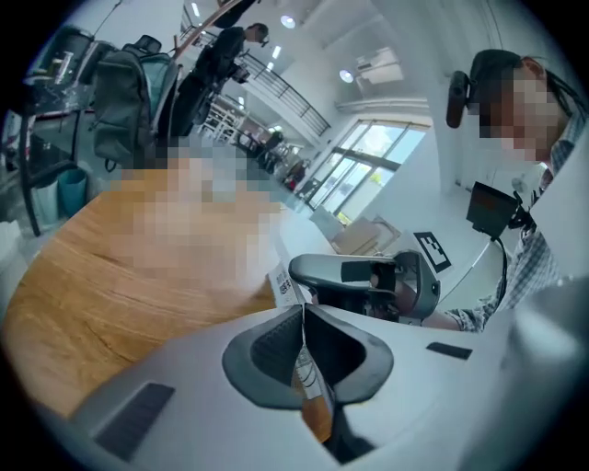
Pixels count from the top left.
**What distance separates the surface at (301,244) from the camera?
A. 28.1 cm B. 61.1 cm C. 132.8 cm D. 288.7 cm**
B

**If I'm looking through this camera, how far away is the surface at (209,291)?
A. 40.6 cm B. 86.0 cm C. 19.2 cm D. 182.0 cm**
C

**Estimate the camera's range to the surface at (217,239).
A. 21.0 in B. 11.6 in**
B

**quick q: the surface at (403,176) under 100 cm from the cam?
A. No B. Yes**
A

